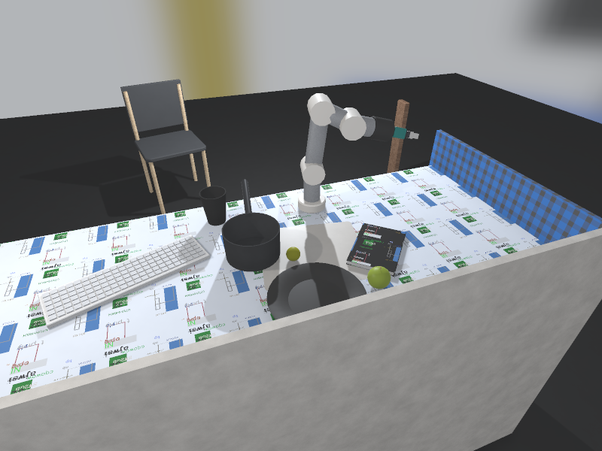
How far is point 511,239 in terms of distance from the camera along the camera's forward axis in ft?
3.961

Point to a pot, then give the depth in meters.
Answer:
[251,234], 1.203 meters

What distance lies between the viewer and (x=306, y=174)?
4.071 feet

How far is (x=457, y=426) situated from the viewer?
1246 millimetres

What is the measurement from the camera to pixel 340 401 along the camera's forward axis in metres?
0.864

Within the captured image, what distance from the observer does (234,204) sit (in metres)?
1.375

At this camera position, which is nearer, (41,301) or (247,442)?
(247,442)

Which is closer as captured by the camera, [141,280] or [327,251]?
[141,280]

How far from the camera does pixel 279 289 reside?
1004 mm

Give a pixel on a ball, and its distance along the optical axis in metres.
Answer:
(293, 253), 1.090 metres

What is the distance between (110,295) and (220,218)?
0.411 m

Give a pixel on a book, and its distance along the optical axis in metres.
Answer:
[377, 248], 1.144 metres

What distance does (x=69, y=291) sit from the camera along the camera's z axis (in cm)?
99.1

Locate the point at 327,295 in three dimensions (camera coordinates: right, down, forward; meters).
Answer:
(0.071, 0.188, 0.997)

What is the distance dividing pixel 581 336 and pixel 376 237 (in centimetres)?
150.7

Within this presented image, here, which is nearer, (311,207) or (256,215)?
(256,215)

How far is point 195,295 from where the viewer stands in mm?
1002

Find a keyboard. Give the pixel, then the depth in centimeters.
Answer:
[119,280], 102.4 centimeters

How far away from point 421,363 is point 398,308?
0.257 meters

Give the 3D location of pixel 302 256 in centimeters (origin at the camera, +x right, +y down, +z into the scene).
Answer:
(0.3, 9.5, 113.4)

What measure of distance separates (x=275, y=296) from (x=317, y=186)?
0.463 metres
